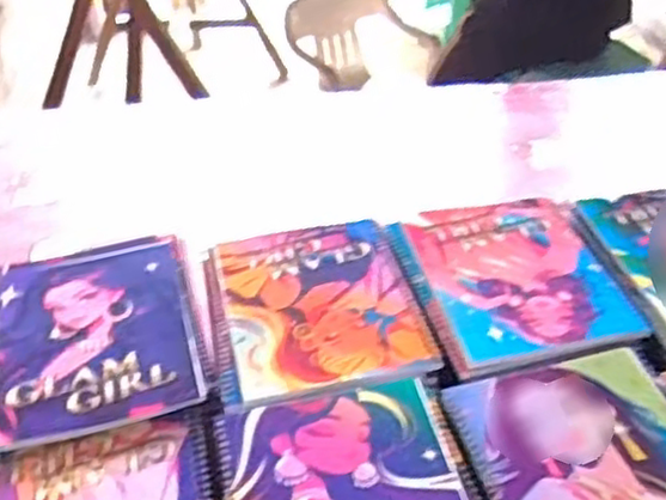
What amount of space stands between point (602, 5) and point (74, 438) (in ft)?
5.679

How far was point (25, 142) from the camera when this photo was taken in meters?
1.177

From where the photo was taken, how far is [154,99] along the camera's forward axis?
2374mm

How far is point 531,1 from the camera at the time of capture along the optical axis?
1836mm

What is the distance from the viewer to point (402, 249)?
728mm

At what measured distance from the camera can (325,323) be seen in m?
0.655

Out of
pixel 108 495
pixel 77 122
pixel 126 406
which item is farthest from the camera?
pixel 77 122

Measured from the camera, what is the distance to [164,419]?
58.2cm

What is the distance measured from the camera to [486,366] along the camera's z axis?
620 millimetres

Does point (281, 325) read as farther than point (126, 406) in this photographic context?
Yes

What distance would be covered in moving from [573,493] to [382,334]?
189 millimetres

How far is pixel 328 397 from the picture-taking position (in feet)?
1.942

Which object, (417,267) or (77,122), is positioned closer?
(417,267)

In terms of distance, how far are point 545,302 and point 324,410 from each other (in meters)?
0.206

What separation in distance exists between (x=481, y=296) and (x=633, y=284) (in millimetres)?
125

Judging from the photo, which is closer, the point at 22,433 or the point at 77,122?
the point at 22,433

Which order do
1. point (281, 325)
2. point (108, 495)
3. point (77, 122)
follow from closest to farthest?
point (108, 495)
point (281, 325)
point (77, 122)

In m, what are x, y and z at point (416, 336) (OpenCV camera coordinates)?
(0.064, 0.066, 0.638)

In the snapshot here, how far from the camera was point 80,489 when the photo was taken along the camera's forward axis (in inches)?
21.21

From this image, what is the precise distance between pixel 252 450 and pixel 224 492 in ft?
0.118

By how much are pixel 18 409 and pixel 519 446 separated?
1.118ft

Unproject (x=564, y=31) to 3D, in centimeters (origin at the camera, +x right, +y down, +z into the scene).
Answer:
(53.6, -50.5, 192.0)

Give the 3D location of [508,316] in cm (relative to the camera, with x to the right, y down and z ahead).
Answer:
(13.8, 5.2, 65.2)
